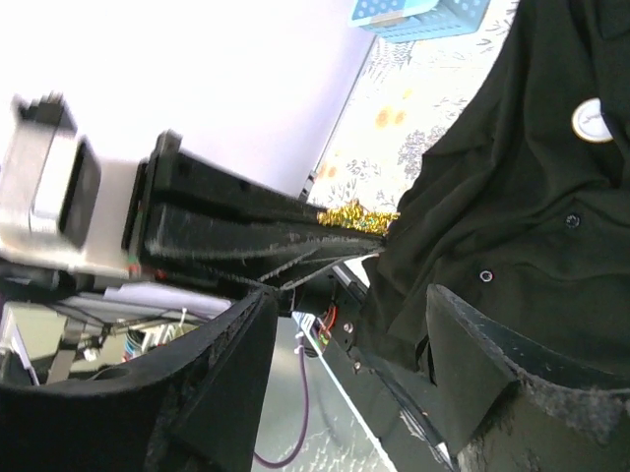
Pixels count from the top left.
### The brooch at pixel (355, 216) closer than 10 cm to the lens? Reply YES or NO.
NO

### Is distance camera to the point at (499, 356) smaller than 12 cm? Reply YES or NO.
YES

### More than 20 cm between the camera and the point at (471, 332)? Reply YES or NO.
NO

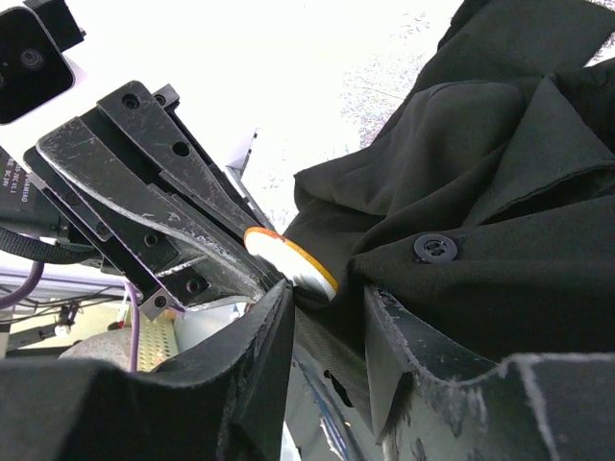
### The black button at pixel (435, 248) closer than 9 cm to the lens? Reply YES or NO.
NO

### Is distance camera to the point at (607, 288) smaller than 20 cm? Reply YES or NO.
YES

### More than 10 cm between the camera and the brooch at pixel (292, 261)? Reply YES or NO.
YES

